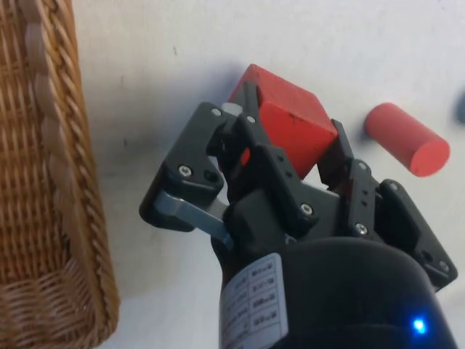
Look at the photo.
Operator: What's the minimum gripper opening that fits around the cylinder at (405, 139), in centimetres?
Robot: Maybe 2.9 centimetres.
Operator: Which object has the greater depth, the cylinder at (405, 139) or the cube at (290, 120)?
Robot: I think the cylinder.
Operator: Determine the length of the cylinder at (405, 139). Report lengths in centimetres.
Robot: Maybe 6.5 centimetres.
